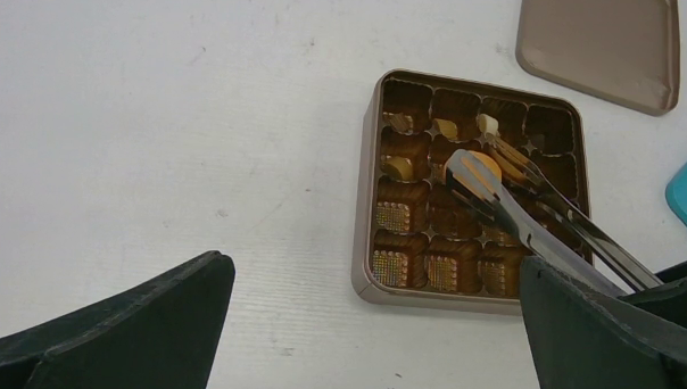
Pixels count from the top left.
Q: Locate a square brown gridded tin and estimate the distance from the camera (millimeters).
A: (367, 214), 370 mm
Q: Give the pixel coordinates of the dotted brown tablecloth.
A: No dotted brown tablecloth in view, so I can't say.
